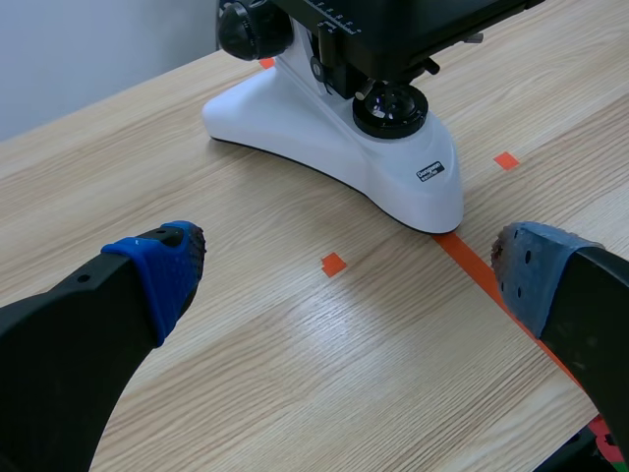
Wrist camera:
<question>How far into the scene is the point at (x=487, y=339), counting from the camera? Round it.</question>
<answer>30 cm</answer>
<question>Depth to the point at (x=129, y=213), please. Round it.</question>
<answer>40 cm</answer>
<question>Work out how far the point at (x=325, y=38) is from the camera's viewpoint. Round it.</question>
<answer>23 cm</answer>
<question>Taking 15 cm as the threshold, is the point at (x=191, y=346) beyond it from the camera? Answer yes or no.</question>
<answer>Yes</answer>
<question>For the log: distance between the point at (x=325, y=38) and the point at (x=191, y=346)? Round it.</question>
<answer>25 cm</answer>
